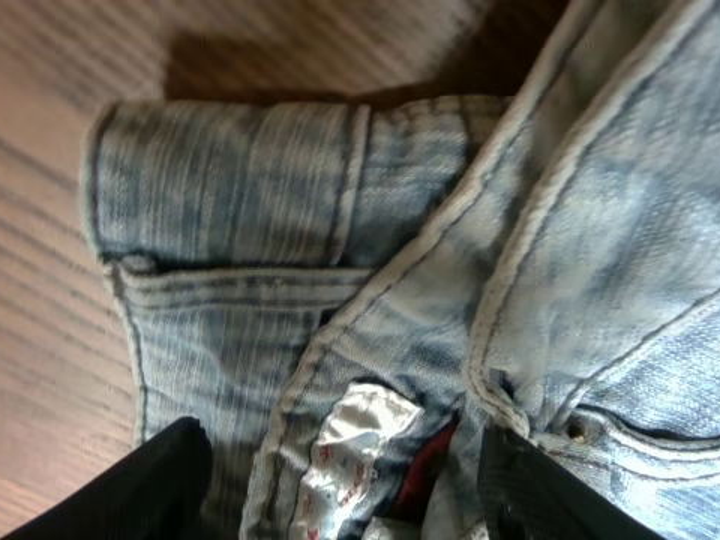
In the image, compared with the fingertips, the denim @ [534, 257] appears higher.
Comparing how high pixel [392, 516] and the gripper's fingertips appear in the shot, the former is lower.
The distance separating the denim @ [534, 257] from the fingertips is 2 inches.
